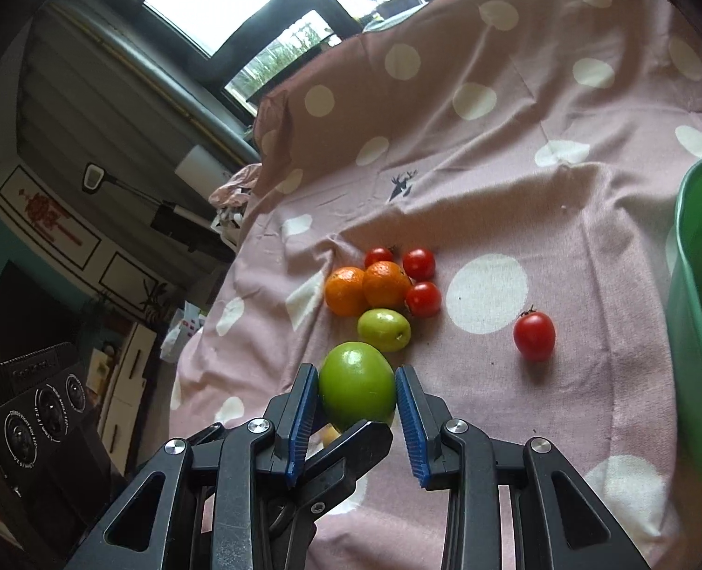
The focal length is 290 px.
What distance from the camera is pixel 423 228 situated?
0.256m

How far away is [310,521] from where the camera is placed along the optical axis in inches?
2.48

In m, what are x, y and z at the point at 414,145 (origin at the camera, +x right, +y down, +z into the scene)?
(0.088, -0.196, 0.363)

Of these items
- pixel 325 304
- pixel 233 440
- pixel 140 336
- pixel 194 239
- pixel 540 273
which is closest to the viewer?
pixel 233 440

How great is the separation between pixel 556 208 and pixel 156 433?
1.963 meters

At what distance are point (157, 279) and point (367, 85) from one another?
2.224 meters

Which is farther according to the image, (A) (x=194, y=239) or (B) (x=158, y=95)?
(A) (x=194, y=239)

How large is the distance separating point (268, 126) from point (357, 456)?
2.107ft

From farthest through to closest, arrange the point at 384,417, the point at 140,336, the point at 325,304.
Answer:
1. the point at 140,336
2. the point at 325,304
3. the point at 384,417

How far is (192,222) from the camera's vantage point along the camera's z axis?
1.185 m

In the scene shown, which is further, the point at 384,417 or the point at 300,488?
the point at 384,417

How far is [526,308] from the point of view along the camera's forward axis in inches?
6.83

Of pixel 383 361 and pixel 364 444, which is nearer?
pixel 364 444

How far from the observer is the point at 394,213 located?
27.1cm

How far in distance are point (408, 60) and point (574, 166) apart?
1.165ft

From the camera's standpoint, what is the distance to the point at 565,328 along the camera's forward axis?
0.145 meters

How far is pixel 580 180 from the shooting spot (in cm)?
16.1

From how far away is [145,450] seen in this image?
1.263 m

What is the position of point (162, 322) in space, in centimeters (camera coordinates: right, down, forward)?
(-142.4, 26.8, 182.1)

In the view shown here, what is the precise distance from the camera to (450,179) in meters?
0.271

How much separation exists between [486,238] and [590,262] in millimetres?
94

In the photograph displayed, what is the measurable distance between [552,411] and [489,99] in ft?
1.236

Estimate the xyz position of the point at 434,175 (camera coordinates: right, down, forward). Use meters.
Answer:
(0.086, -0.115, 0.278)
